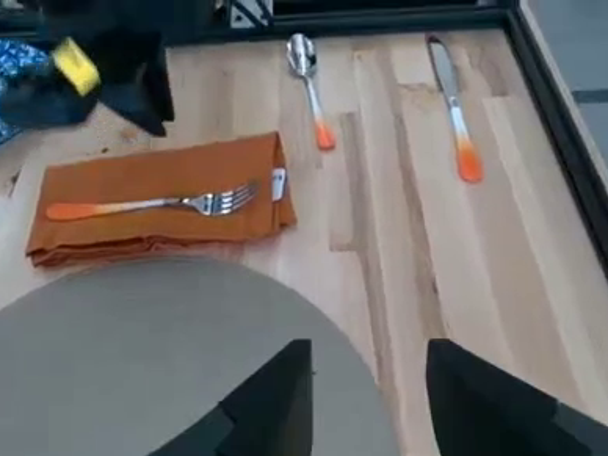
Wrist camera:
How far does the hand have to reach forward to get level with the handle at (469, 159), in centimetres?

40.9

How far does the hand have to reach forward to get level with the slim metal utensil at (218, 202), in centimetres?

35.6

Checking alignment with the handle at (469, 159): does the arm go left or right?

right

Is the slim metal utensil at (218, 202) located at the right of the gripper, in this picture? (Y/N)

N

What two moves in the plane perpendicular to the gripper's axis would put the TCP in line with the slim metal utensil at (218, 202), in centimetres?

left by 10.2, down by 4.2

